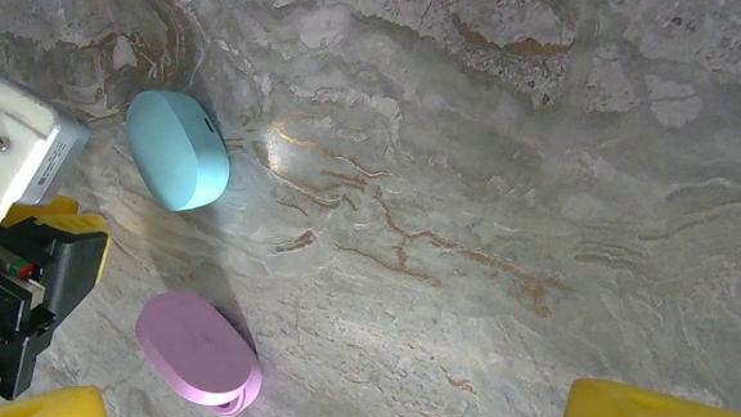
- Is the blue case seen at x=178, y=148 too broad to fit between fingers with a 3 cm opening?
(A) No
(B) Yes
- B
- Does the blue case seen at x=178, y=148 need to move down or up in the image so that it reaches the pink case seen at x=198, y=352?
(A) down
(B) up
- A
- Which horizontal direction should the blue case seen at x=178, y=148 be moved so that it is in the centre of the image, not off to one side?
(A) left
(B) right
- B
